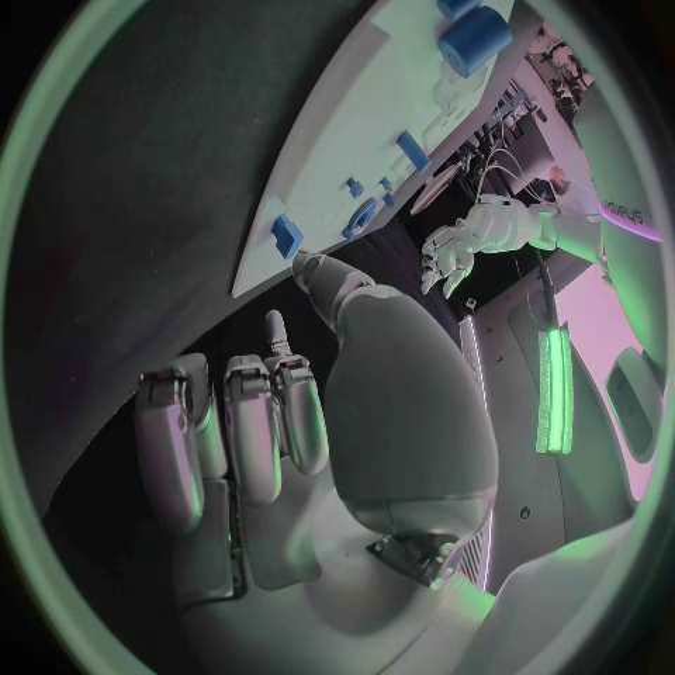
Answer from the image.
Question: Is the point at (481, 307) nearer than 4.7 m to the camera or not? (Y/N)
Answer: Y

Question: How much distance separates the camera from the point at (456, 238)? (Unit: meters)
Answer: Approximately 0.344 m.

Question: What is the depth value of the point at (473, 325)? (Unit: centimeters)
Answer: It's 264.7 cm away.

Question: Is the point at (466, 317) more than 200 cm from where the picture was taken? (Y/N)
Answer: Y

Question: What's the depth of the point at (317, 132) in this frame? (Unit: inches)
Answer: Close to 3.5 in.

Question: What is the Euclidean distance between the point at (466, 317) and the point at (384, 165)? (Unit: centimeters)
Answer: roughly 363.1 cm

